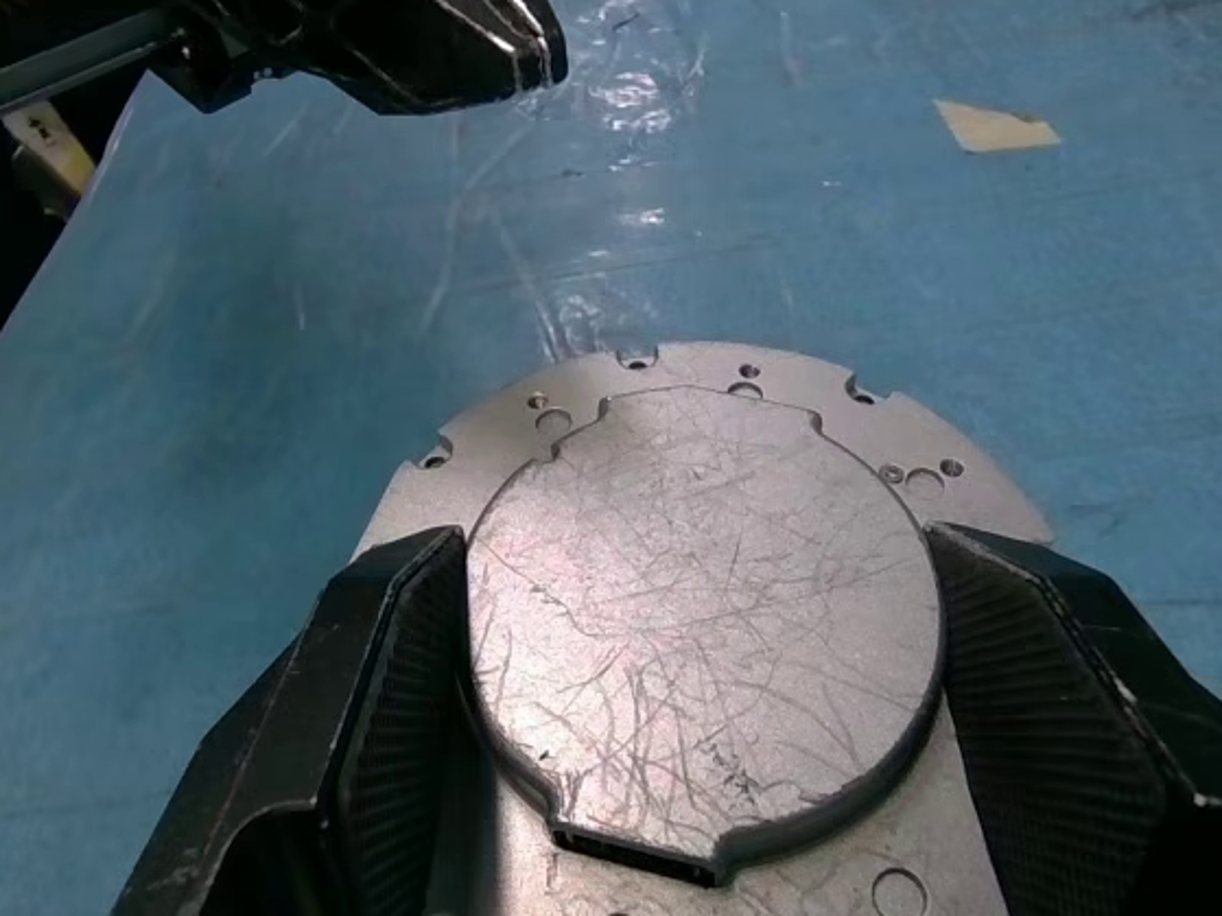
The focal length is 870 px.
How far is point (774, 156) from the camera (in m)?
0.218
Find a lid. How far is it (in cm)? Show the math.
Pixel: (702, 613)
Edges: (575, 430), (831, 830)
Span in pixels = √((831 - 575)² + (830 - 430)²) = 475 px
Real span ≈ 5.5 cm
Depth = focal length × real span / span in pixels = 870 × 5.5 / 475 = 10.1 cm
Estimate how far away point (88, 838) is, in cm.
13.5
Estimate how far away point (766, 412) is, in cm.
11.1
